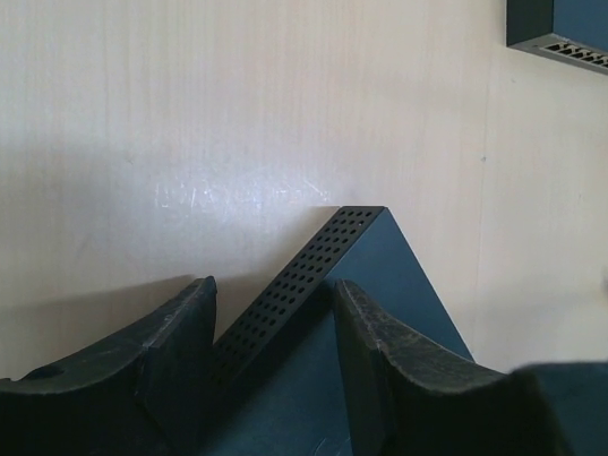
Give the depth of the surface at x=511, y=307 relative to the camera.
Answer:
10.3 inches or so.
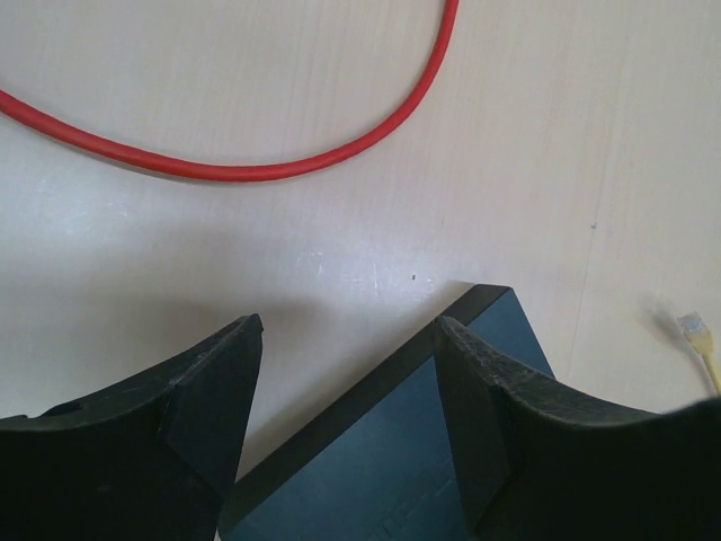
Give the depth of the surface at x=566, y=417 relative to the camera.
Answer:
2.5 inches or so.
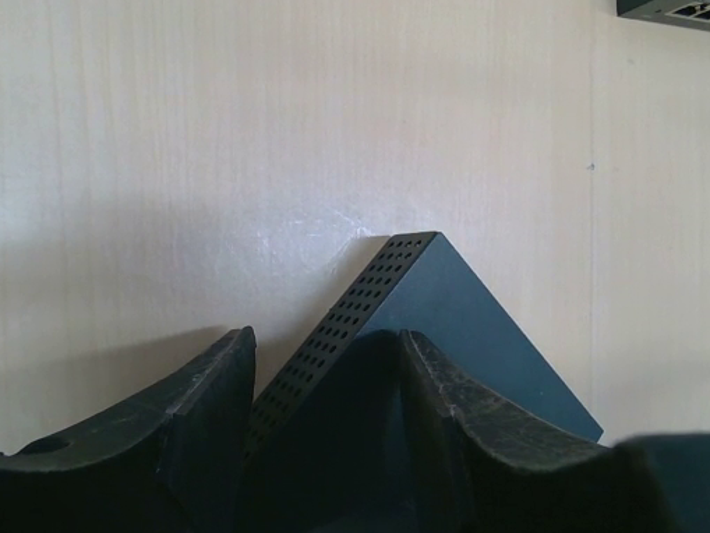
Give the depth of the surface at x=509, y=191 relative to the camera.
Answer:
7.8 inches or so.
